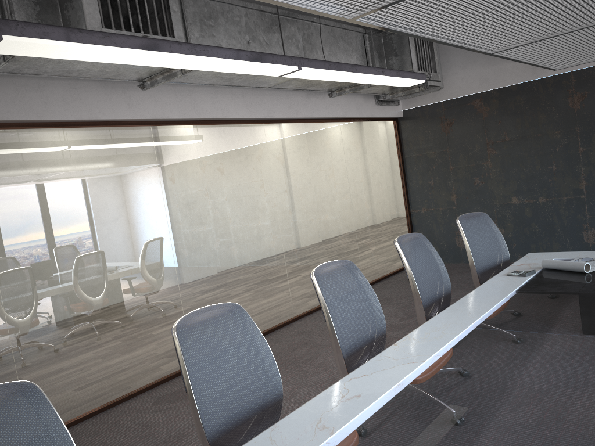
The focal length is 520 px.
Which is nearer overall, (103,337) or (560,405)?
(560,405)

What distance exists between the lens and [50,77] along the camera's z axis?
408cm

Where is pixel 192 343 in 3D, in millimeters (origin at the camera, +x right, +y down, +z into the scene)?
(-443, 507, 2166)

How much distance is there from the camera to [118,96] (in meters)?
4.51

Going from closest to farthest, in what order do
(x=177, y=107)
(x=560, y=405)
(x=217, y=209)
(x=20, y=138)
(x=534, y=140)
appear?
(x=560, y=405), (x=20, y=138), (x=177, y=107), (x=217, y=209), (x=534, y=140)

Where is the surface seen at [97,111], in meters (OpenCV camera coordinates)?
(-1.69, -0.94, 4.36)

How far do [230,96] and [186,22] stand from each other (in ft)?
5.49

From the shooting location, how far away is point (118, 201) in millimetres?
4586

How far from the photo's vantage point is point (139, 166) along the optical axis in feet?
15.7

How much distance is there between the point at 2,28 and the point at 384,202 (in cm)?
640

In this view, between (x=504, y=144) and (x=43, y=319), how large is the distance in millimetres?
6286

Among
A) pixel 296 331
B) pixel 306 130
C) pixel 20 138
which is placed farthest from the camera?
pixel 306 130

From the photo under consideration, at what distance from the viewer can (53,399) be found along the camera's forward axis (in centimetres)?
406

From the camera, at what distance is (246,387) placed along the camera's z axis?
2262 millimetres

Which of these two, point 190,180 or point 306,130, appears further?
point 306,130

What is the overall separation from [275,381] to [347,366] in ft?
1.87

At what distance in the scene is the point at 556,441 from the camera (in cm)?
160

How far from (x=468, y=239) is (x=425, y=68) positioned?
278 centimetres

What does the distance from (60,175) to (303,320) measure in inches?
127

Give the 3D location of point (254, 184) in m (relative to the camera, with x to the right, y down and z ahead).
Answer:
(-0.49, -0.43, 5.88)

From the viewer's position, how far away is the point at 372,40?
19.1 feet

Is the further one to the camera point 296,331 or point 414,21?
point 296,331

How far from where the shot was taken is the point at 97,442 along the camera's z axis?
3777mm
